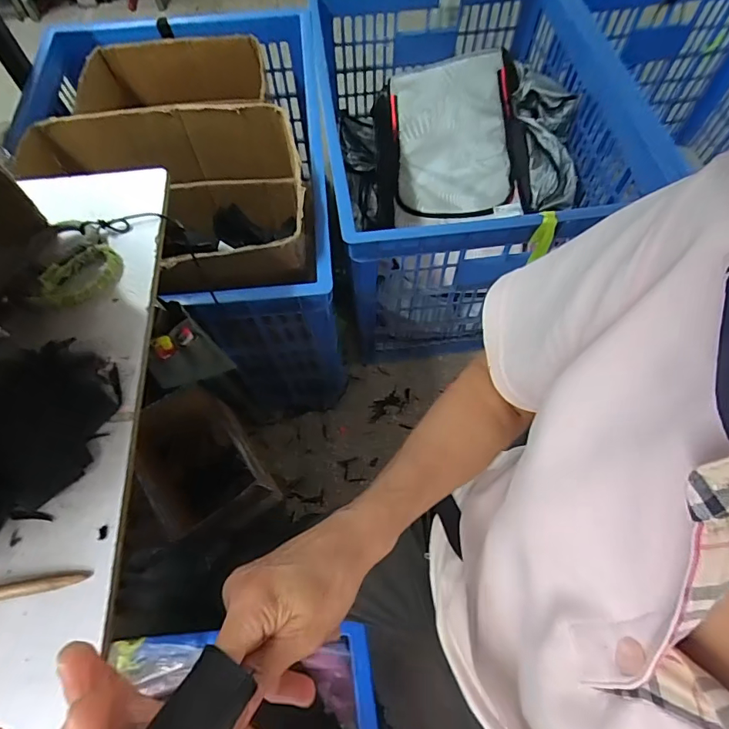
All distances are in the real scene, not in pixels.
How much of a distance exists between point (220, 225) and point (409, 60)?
0.786 meters

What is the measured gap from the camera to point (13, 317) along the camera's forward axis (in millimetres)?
476

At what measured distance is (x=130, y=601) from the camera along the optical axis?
1.910 feet

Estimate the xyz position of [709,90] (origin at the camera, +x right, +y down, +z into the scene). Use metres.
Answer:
(1.038, -0.825, 1.374)

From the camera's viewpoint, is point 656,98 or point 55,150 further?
point 656,98

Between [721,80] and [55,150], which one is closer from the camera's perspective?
[55,150]

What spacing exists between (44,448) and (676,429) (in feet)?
1.610

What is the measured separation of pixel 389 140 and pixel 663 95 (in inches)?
33.78

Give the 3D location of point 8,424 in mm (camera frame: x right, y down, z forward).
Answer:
(-341, 58, 437)

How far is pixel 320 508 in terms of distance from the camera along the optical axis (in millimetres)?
1046

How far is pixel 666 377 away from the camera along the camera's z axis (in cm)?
18.6

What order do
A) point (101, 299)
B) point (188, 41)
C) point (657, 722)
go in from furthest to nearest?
point (188, 41) > point (101, 299) > point (657, 722)

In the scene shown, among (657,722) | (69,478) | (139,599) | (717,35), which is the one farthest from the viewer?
(717,35)

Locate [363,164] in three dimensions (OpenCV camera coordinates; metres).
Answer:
(-0.003, -0.572, 1.305)

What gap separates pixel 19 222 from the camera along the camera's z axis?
498 millimetres

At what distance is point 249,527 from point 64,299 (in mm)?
488

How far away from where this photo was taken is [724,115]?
4.650 feet

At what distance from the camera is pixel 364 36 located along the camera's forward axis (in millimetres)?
1166

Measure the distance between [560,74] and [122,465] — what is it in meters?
1.347

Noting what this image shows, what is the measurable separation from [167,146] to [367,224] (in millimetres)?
508

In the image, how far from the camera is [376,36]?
118.2cm

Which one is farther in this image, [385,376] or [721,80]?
[721,80]

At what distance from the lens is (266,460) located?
1.089m
